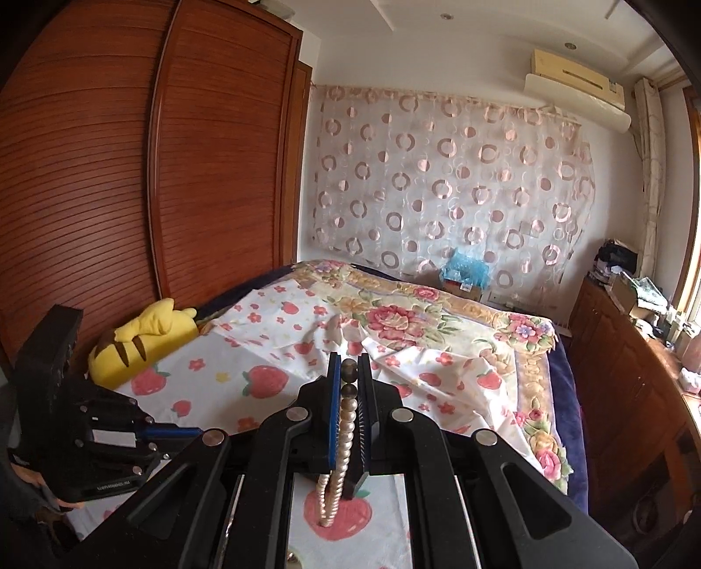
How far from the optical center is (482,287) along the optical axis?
179.5 cm

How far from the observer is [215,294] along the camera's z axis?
3.637ft

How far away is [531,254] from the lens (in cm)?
164.3

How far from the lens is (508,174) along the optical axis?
1.54 meters

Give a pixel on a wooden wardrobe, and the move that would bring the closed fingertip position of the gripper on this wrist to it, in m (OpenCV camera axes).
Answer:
(131, 175), offset (-0.720, -0.433, 0.478)

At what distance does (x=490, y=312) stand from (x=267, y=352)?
107.6 centimetres

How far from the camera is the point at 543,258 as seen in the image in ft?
5.24

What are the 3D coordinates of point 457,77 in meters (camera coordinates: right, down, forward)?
(0.807, -1.621, 1.398)

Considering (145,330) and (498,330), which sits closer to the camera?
(145,330)

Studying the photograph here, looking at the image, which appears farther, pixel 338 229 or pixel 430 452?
pixel 338 229

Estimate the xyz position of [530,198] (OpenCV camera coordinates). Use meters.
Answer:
(1.288, -0.684, 1.512)

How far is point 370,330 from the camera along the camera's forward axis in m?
1.08

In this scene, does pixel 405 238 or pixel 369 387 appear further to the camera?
pixel 405 238

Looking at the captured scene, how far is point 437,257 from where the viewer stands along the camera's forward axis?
2026 mm

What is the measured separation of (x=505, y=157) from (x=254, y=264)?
1794mm

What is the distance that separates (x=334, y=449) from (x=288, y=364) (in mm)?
715

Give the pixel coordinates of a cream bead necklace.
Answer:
(344, 420)

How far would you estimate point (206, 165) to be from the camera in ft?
2.80

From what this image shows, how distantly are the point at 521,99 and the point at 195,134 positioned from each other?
205.2 centimetres
